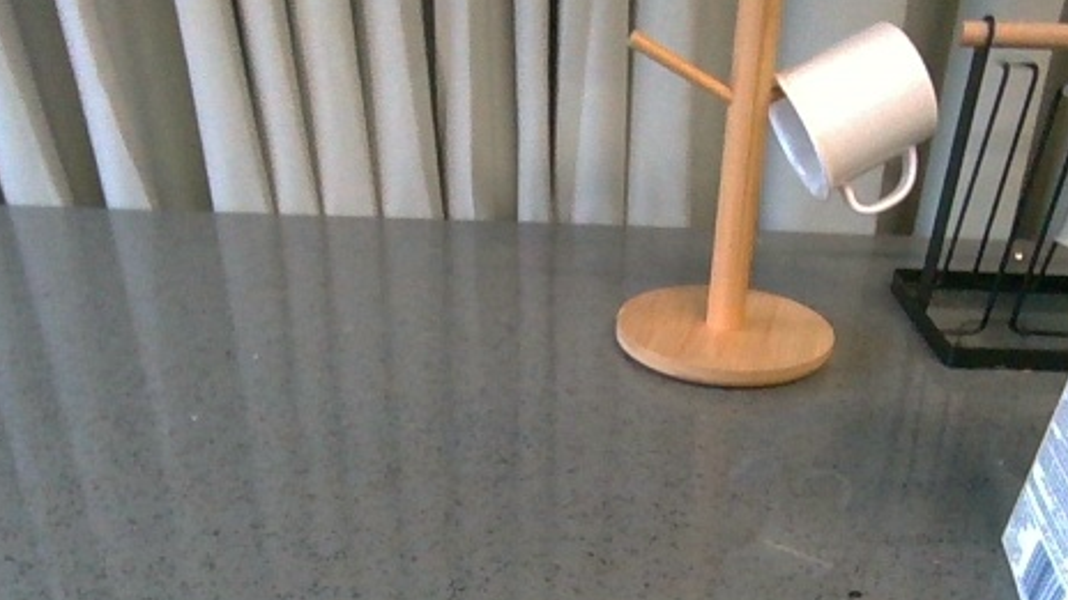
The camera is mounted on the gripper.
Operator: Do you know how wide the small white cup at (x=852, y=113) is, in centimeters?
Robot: 8.0 centimeters.
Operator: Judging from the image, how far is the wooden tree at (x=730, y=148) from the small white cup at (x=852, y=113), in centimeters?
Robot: 6.3 centimeters.
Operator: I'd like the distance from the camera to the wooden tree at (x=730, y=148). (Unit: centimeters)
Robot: 48.2 centimeters.
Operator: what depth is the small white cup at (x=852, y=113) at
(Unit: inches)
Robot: 17.9 inches.
